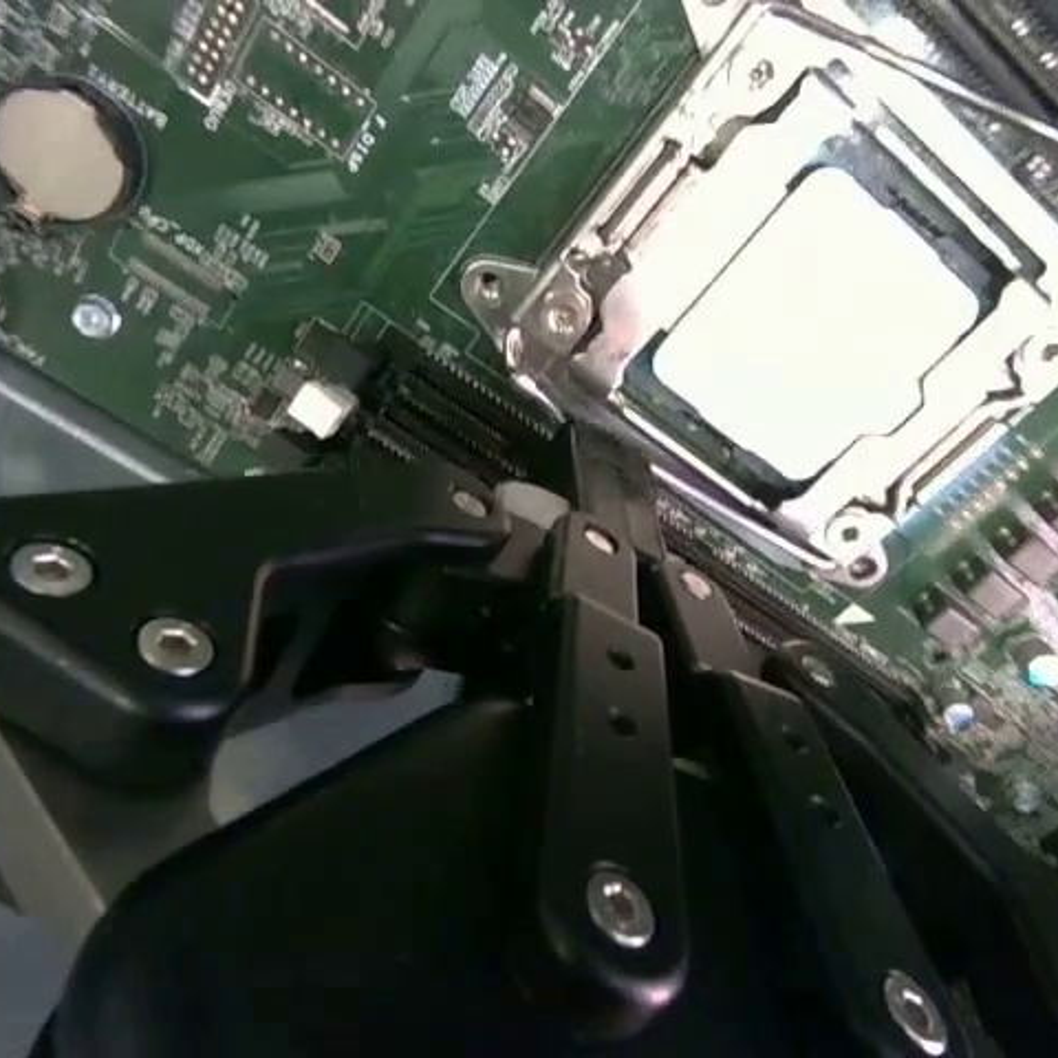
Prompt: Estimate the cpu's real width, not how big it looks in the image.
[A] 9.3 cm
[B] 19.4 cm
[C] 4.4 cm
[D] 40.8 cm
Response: [C] 4.4 cm

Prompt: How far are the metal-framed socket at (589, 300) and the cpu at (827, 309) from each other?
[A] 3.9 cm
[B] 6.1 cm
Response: [A] 3.9 cm

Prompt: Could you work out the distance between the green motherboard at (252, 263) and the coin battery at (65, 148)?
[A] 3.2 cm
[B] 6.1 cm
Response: [A] 3.2 cm

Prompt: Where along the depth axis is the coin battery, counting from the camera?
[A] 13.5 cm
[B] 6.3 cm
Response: [A] 13.5 cm

